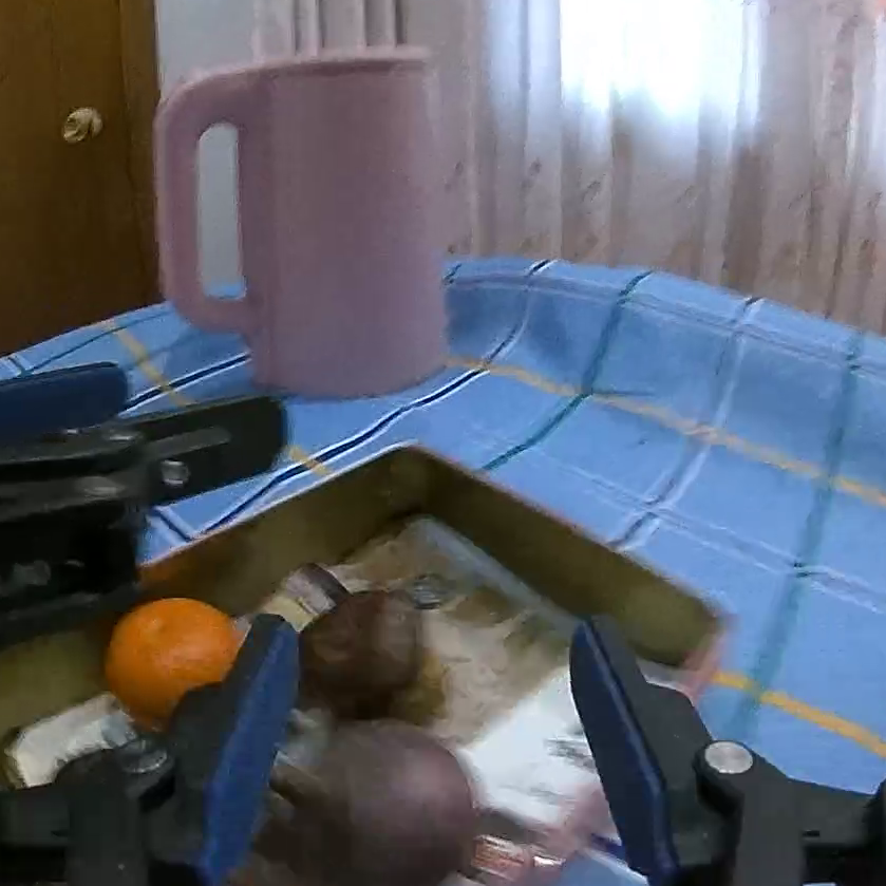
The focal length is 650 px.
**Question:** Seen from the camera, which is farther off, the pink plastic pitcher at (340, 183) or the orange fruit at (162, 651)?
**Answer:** pink plastic pitcher

